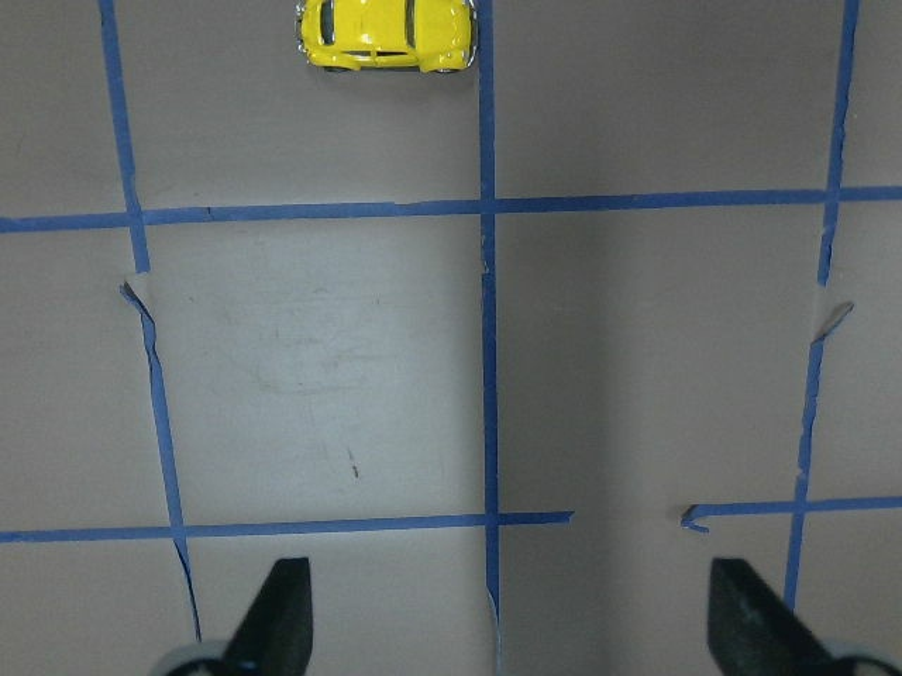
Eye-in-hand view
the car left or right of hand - left
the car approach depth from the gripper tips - 26.5 centimetres
